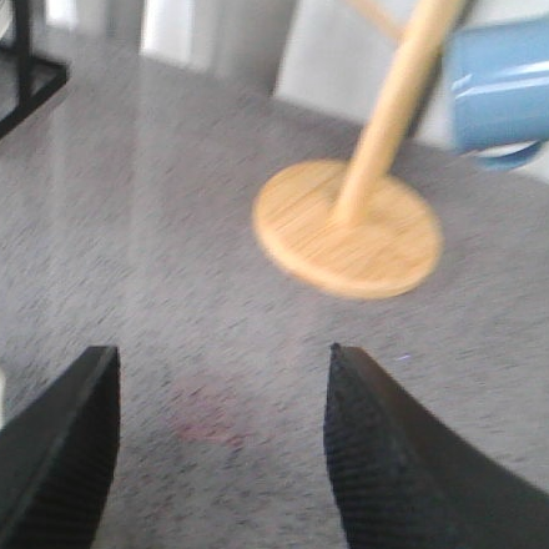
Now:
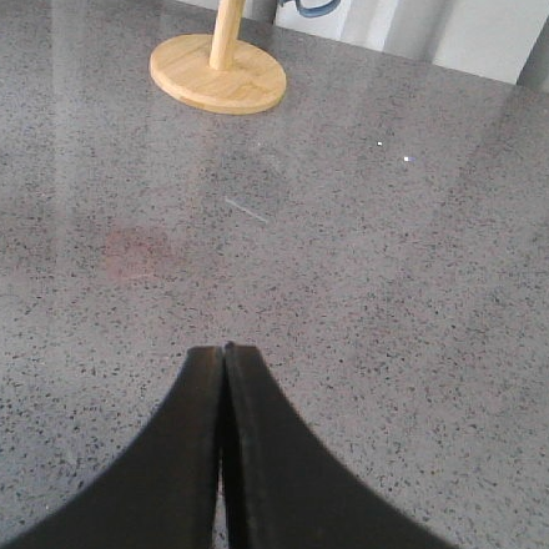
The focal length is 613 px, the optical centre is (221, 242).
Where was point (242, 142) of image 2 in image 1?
[377, 354]
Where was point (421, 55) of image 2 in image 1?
out of view
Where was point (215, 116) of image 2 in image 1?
[338, 303]
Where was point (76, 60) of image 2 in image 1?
[160, 202]
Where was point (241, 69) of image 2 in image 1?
[377, 223]
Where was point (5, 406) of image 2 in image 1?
out of view
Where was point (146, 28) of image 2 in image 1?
[252, 146]
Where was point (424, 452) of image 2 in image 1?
out of view
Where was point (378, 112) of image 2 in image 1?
out of view
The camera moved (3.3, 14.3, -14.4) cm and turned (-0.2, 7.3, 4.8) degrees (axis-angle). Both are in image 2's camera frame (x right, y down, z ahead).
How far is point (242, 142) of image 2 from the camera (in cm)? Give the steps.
In image 1: (377, 354)
Lens distortion: small
With the camera's turn undone = (377, 354) rotated by (0.2, -7.3, -4.8) degrees = (304, 339)
Parallax in y = 339 − 142 = 197 px
Pixels from centre = 339 − 242 = 97 px
Depth = (focal length × move down − pixels from centre × move ahead) / parallax = (613 × 14.3 − 97 × (-14.4)) / 197 = (8765.9 − (-1396.8)) / 197 = 10162.7 / 197 = 51.6 cm
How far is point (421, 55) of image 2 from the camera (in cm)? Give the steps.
In image 1: out of view, so can't triangulate
Depth by eye ≈ 70.2 cm
